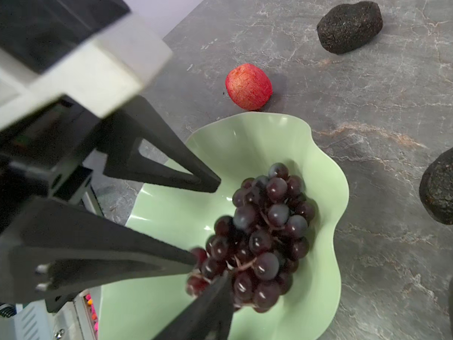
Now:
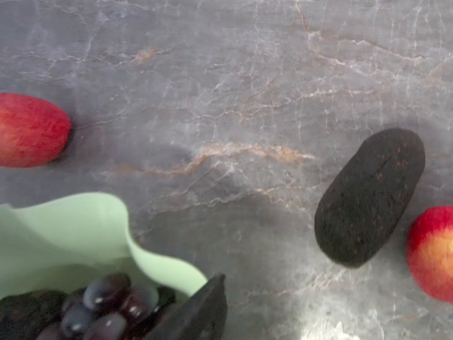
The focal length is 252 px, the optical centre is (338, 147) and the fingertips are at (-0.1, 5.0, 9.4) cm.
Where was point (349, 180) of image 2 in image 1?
out of view
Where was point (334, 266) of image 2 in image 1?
[424, 228]
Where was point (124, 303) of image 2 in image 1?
[288, 180]
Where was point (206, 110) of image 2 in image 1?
[353, 100]
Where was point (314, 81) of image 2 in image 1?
[438, 95]
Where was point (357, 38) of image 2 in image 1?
out of view
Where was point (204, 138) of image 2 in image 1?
[348, 117]
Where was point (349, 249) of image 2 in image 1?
[449, 194]
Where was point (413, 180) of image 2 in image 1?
out of view
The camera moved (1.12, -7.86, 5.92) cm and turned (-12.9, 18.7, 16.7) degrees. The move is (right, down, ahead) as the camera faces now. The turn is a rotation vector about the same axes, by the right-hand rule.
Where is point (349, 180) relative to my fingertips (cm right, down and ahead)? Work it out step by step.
Same point in image 1: out of view, so can't triangulate
Depth by eye ≈ 14.8 cm
Right of the camera = (x − centre x) × depth ÷ focal length = (349 − 338) × 14.8 ÷ 252 = 0.6 cm
Down from the camera = (y − centre y) × depth ÷ focal length = (180 − 147) × 14.8 ÷ 252 = 1.9 cm
From the fingertips = (right, down, depth) − fingertips = (0.6, 1.9, 14.8) − (-0.1, 5.0, 9.4) = (0.7, -3.1, 5.4) cm
Would closing now pinch that exact spot? no
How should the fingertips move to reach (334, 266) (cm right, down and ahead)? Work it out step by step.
Same point in image 1: (424, 228)
Lens distortion: small
Without the rotation = (424, 228) rotated by (12.9, -18.7, -16.7) degrees = (348, 152)
Parallax in y = 152 − 266 = -114 px
Pixels from centre = 152 − 147 = 5 px
Depth = (focal length × move down − pixels from centre × move ahead) ÷ parallax = (252 × (-7.86) − 5 × 5.92) ÷ (-114) = (-1980.72 − 29.6) ÷ (-114) = -2010.32 ÷ (-114) = 17.6 cm
Right of the camera ≈ -0.3 cm
Down from the camera ≈ 7.8 cm
From the fingertips = (right, down, depth) − fingertips = (-0.3, 7.8, 17.6) − (-0.1, 5.0, 9.4) = (-0.2, 2.8, 8.2) cm
Would closing now pinch that exact spot? no
